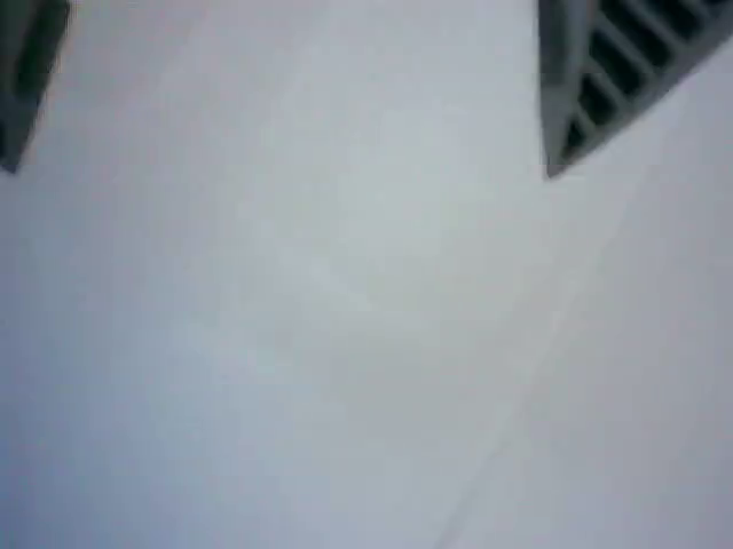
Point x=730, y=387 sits 0.183 meters from the camera.
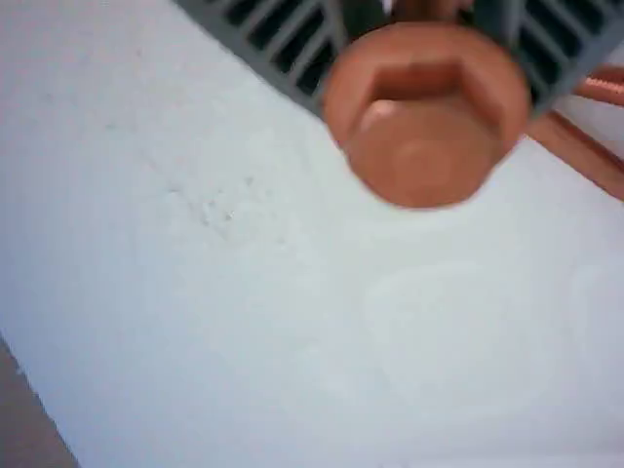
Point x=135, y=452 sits 0.213 meters from the camera.
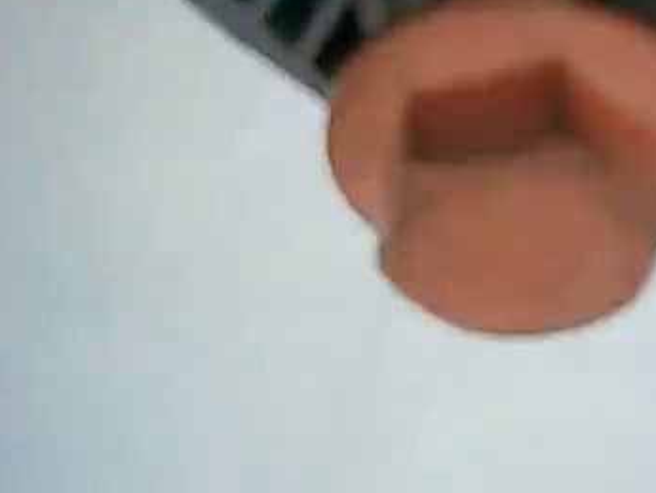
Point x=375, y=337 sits 0.197 meters from the camera.
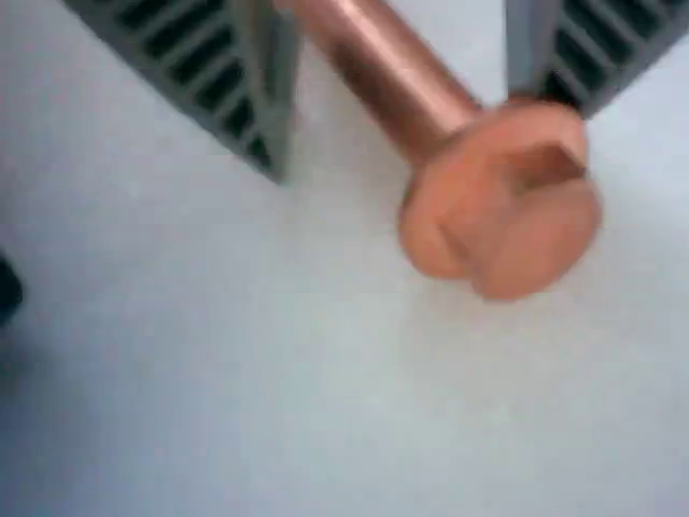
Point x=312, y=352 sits 0.153 meters from the camera.
